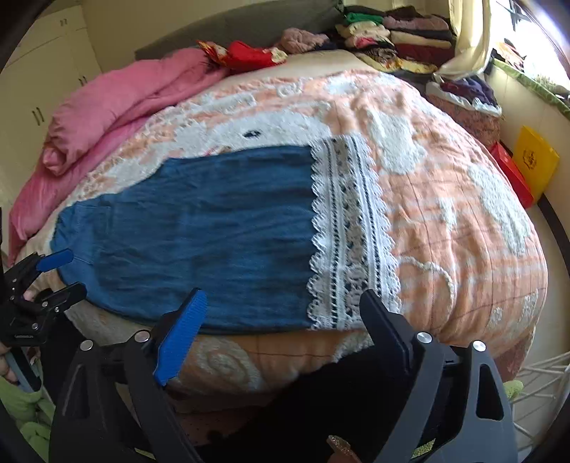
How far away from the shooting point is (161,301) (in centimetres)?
18.2

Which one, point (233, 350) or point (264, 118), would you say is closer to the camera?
point (233, 350)

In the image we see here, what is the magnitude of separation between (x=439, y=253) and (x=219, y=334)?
20.6 cm

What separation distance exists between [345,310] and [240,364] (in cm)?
10.6

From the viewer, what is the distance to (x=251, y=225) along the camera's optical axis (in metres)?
0.20

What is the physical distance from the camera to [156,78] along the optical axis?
58.0 centimetres

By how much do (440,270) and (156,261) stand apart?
275mm

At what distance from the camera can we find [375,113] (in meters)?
0.30

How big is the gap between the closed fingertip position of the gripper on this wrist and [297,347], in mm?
63

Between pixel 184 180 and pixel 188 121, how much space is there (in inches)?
11.03

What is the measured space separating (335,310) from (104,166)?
63.3 centimetres

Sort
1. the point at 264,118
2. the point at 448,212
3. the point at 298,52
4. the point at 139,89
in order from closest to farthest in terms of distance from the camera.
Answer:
the point at 448,212 < the point at 264,118 < the point at 139,89 < the point at 298,52

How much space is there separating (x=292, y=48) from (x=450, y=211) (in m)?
1.66

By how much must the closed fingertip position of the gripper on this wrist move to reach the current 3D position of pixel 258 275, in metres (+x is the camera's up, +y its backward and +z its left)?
(0.003, -0.047, 0.021)

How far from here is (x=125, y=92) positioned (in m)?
0.46

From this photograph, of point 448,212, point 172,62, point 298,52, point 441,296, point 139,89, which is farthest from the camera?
point 298,52

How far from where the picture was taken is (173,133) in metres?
0.43

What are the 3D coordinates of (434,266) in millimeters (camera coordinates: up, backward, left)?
(-28, -154, -131)

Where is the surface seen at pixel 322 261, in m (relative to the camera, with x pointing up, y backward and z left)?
(-0.021, -0.167, -0.031)

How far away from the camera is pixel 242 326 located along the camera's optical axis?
161 mm

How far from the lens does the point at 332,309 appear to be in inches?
5.73

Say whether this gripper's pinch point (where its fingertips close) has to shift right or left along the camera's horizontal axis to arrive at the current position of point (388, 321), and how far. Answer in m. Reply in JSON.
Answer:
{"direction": "right", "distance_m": 0.043}

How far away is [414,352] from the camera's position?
60mm

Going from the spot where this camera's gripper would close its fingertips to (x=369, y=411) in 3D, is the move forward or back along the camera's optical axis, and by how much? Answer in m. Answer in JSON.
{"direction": "back", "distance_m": 0.028}

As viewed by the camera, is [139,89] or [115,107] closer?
[115,107]

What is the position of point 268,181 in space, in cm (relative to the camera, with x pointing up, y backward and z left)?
(5.5, -22.7, 1.5)
